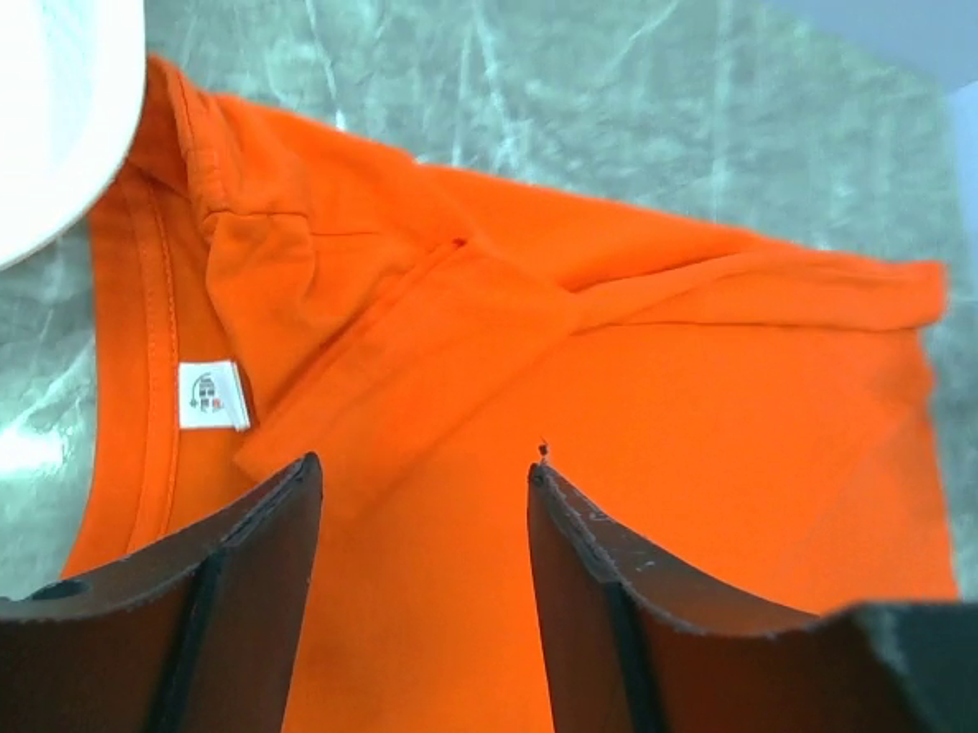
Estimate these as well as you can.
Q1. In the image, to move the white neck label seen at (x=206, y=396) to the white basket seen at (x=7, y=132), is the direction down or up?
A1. up

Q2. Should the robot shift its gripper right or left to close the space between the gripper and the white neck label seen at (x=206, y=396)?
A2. left

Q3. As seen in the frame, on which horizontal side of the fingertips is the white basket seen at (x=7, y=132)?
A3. left

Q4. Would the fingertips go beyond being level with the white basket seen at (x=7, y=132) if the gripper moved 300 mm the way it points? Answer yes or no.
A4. yes

